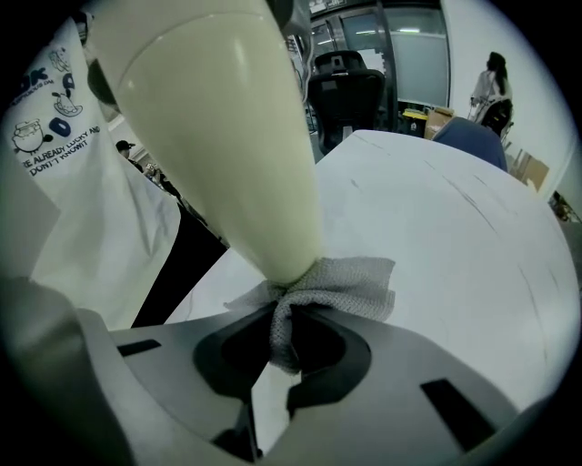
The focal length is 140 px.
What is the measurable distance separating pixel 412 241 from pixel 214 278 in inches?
9.17

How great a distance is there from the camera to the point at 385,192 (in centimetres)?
16.8

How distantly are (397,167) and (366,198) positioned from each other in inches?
4.73

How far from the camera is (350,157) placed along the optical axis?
25.0 centimetres

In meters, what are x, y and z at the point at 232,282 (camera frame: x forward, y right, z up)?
(0.146, -0.064, -0.053)

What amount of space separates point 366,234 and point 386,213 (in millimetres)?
43

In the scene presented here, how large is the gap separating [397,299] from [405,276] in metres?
0.02

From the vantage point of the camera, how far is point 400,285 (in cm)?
9.7

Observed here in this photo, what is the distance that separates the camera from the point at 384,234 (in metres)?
0.13

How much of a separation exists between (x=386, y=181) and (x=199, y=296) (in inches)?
12.27

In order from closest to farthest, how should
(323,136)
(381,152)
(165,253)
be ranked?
(165,253)
(381,152)
(323,136)

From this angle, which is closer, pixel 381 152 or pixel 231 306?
pixel 231 306

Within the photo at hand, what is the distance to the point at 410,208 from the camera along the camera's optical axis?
5.45 inches

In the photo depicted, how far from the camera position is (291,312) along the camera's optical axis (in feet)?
0.30

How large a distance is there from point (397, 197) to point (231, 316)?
0.743 feet

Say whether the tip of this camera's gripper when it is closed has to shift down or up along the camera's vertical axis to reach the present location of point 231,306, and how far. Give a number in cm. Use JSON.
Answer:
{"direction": "down", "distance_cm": 2.4}

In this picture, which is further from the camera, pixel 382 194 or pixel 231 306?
pixel 382 194

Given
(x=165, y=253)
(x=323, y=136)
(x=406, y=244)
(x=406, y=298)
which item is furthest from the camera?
(x=323, y=136)

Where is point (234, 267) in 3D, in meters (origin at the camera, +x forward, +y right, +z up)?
(0.159, -0.066, -0.038)

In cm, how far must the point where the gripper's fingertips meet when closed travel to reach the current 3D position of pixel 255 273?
5.0

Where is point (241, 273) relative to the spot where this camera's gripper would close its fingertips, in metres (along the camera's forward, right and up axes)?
(0.044, -0.047, 0.010)

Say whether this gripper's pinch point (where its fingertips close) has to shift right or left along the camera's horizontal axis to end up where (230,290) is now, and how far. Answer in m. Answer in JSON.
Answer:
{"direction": "left", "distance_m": 0.057}

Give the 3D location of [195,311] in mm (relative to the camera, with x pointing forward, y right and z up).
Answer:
(135, -111, -92)

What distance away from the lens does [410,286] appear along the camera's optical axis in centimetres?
9.3

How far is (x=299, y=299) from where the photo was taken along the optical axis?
9.2 centimetres

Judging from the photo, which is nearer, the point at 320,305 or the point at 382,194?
the point at 320,305

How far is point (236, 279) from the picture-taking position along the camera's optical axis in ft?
0.48
